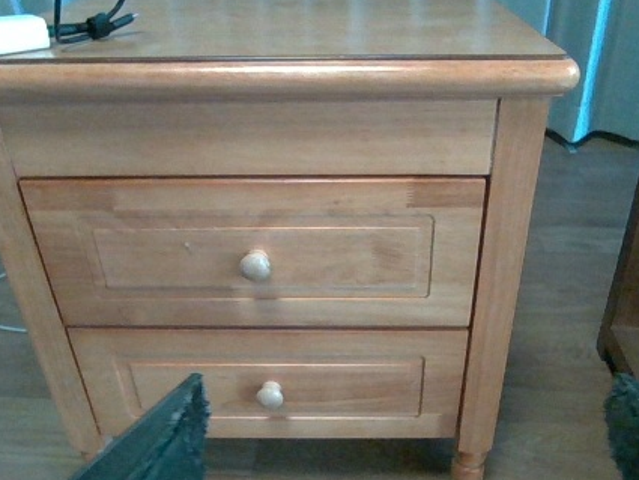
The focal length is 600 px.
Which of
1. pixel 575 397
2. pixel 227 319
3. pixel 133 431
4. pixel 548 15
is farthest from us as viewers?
pixel 548 15

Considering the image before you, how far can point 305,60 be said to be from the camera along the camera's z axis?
41.7cm

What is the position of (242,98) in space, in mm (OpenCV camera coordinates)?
(-54, -100, 430)

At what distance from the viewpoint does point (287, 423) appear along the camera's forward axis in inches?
24.21

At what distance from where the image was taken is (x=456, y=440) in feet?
2.06

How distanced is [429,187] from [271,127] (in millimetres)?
130

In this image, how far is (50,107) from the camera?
44.7 centimetres

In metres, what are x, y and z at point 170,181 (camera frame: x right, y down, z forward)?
(-0.117, -0.046, 0.477)

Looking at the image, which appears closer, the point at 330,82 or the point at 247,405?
the point at 330,82

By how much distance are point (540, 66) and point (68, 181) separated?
1.200ft

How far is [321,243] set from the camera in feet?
1.64

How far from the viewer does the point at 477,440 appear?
621 millimetres

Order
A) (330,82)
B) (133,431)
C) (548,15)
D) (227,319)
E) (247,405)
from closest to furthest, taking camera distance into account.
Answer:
(133,431)
(330,82)
(227,319)
(247,405)
(548,15)

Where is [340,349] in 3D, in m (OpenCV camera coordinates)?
(0.020, 0.103, 0.561)

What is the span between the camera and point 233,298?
53.3 cm

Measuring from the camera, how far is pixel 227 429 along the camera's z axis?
0.62m

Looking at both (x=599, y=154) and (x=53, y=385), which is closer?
(x=53, y=385)

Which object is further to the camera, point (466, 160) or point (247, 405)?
point (247, 405)

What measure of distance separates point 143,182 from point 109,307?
0.13 meters

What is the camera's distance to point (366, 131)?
0.45 meters

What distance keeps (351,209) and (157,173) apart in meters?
0.15

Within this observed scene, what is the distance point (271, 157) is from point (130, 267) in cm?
16.3
